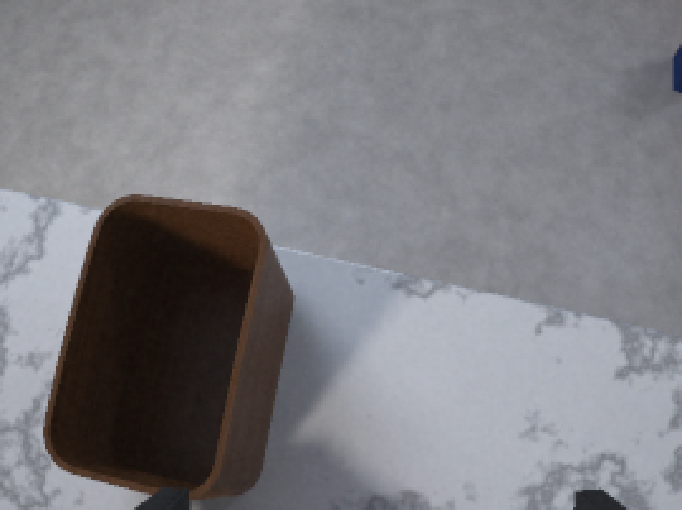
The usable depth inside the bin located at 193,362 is 9.6 cm.
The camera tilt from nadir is 20°.
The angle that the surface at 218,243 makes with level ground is 90°.
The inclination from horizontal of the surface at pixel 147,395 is 1°.
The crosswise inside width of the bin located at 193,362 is 8.8 cm.
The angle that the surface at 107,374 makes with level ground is 90°.
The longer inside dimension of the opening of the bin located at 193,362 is 13.8 cm.
